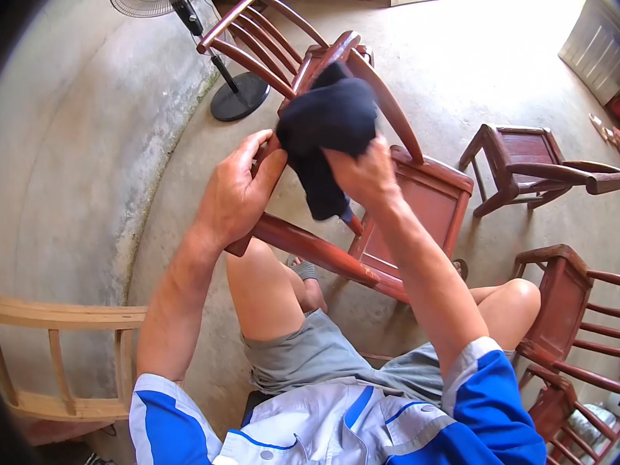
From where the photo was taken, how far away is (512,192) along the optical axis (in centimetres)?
51.7

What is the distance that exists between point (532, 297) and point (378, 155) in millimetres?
397

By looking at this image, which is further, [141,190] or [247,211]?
[141,190]

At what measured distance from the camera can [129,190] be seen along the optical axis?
94.7 centimetres

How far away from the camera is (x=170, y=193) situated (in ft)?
3.58

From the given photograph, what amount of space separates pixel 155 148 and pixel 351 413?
1.33 meters

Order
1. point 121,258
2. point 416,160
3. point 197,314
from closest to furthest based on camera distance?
point 197,314, point 416,160, point 121,258

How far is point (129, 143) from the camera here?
2.706 ft

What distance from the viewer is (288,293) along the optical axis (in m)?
0.47

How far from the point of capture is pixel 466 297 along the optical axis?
0.758ft

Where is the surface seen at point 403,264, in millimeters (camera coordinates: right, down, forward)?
(111, 38, 266)

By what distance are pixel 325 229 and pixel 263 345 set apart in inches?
22.21

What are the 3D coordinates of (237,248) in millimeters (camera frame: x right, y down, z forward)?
(-85, 18, 271)

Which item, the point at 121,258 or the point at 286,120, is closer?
the point at 286,120

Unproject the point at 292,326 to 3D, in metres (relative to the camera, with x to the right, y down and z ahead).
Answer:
(-0.036, 0.183, 0.441)

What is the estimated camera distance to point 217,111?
1093mm

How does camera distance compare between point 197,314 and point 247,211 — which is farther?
point 197,314

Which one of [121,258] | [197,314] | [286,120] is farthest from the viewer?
[121,258]

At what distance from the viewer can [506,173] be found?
1.722 feet

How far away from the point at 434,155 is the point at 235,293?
915 millimetres

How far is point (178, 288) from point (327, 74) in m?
0.28

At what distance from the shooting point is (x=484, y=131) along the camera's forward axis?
1.896 ft

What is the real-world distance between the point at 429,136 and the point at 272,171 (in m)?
0.91
